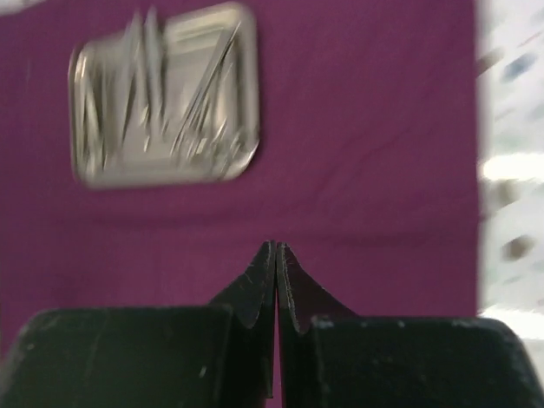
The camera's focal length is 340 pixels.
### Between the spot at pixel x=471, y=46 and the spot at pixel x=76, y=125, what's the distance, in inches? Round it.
About 17 inches.

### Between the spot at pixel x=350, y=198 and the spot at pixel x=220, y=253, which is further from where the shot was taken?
The spot at pixel x=220, y=253.

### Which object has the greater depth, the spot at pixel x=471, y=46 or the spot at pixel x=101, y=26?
The spot at pixel x=101, y=26.

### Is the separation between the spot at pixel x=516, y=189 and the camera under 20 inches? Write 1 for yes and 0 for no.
1

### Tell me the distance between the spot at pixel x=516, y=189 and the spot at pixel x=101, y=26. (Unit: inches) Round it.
About 18 inches.

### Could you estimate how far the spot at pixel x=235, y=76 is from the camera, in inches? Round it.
About 13 inches.

